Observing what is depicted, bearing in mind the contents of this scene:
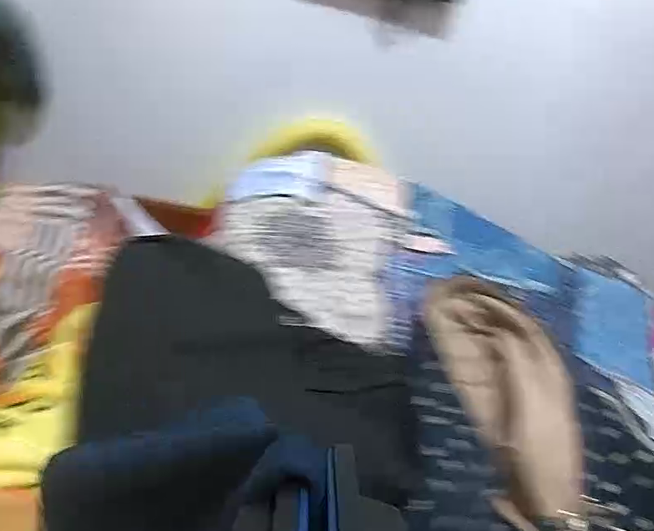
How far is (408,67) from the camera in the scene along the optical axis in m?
1.33

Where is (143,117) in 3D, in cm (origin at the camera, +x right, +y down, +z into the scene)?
(-52.9, -44.5, 139.6)

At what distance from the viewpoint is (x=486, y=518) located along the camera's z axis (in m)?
0.32

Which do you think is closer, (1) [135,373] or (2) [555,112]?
(1) [135,373]

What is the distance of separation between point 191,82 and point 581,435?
131.5 centimetres

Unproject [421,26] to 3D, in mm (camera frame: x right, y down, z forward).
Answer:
(253, -655, 1274)

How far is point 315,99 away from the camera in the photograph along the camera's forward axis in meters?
1.39

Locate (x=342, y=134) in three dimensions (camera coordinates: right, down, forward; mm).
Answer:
(45, -370, 1412)

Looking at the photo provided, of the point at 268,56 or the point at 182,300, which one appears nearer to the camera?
the point at 182,300

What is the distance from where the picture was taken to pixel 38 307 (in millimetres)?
694

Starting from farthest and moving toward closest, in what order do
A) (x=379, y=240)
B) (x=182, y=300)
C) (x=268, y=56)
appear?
(x=268, y=56)
(x=379, y=240)
(x=182, y=300)

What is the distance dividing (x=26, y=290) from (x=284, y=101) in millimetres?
905

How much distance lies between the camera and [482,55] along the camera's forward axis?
130.5 cm

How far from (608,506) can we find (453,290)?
10.58 inches

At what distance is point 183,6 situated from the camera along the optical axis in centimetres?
124.5

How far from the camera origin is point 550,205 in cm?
151.6

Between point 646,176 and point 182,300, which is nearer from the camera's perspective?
point 182,300

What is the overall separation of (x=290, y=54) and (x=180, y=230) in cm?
69.8

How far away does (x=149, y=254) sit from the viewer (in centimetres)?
43.7

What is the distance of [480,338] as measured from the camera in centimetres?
47.4

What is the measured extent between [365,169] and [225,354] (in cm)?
45.6

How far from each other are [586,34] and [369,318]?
1.24 meters

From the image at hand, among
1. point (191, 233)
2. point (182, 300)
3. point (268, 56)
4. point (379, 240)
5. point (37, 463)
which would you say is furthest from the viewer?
point (268, 56)
